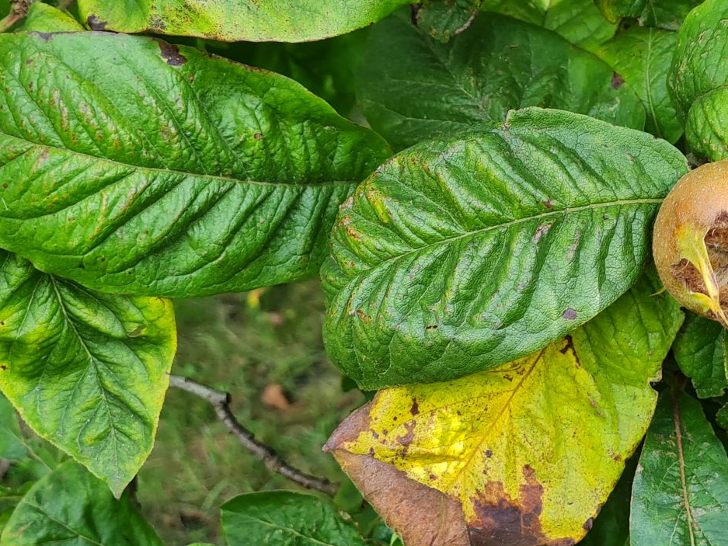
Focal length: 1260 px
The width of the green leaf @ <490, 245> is 53 mm.
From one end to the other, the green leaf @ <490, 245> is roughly 90 mm.
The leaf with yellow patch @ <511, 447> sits 310 mm from the camera.
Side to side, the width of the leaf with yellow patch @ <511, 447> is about 49 mm.
